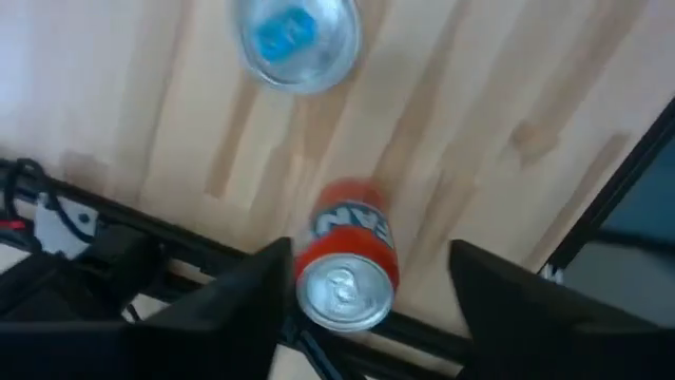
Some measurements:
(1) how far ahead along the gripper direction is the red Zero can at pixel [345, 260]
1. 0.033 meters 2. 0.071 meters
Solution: 2
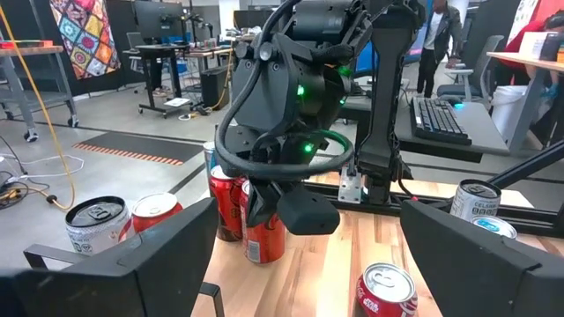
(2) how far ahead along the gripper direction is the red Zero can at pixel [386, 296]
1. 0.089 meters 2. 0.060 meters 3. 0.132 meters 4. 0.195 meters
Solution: 3
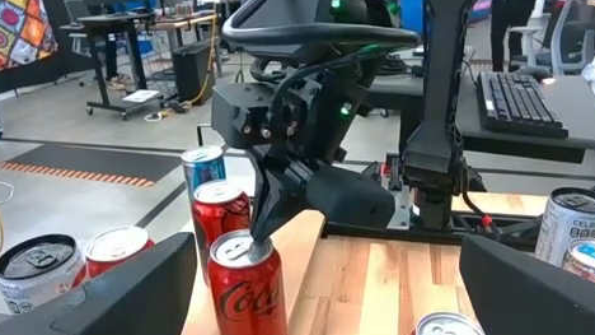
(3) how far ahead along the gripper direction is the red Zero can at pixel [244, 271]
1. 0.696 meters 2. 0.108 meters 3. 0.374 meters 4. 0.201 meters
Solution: 4
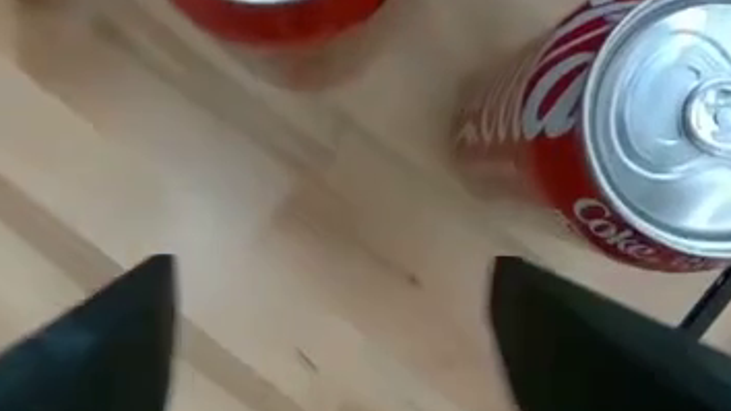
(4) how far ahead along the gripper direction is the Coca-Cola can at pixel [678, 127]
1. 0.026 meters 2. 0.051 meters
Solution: 1
